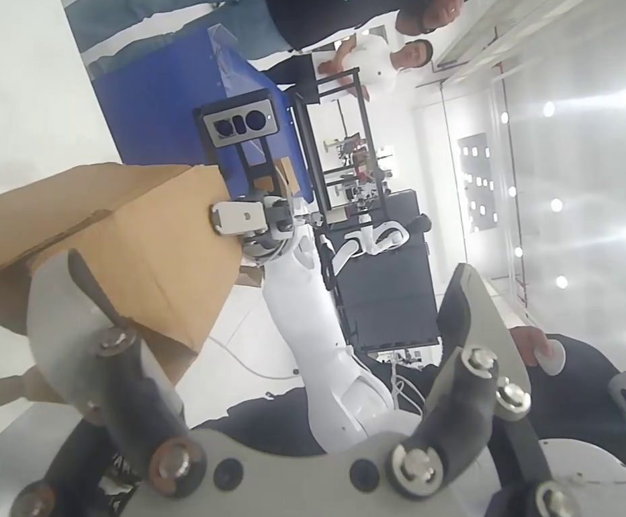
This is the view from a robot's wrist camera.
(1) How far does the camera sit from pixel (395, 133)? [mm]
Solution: 6662 mm
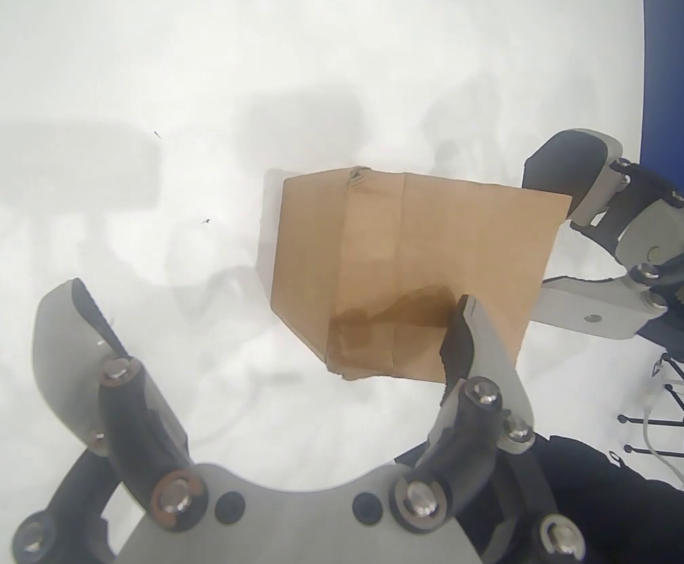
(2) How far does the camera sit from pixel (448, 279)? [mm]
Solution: 128 mm
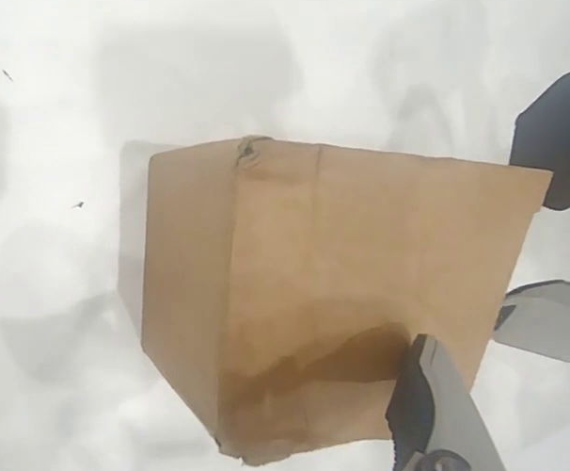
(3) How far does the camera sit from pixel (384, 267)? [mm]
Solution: 121 mm
